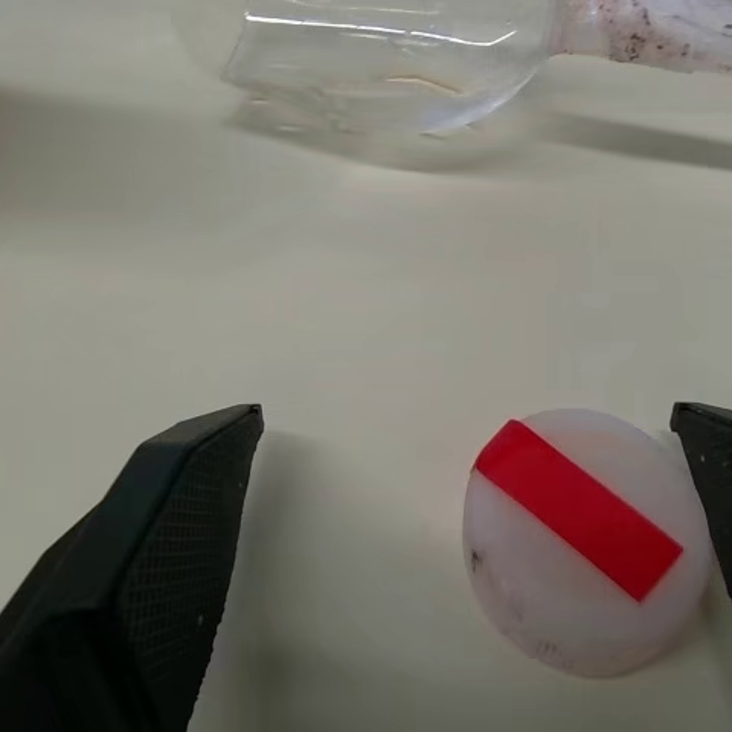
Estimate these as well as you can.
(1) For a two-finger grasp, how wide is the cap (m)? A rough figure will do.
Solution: Around 0.03 metres across.
